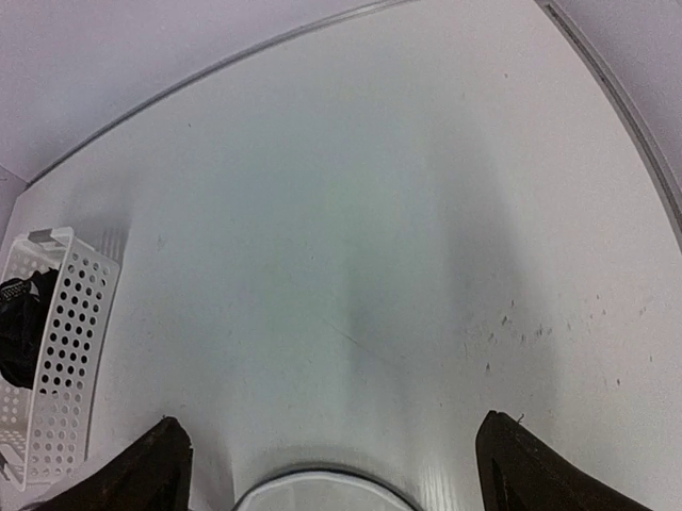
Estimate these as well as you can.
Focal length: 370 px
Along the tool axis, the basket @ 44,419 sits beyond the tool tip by 103 millimetres.
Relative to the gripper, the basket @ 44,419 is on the left.
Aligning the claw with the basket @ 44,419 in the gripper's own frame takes 293 millimetres to the left and 177 millimetres down.
